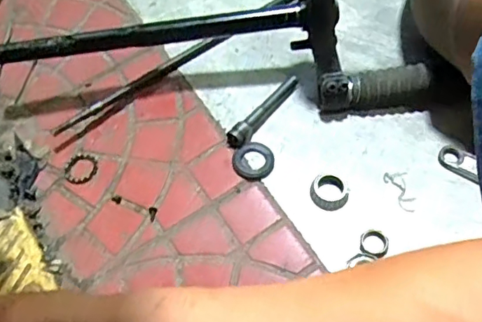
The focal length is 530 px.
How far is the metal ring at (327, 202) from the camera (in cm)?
61.9
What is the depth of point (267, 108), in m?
0.65
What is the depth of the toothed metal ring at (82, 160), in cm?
64.3
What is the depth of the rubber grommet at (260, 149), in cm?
63.5
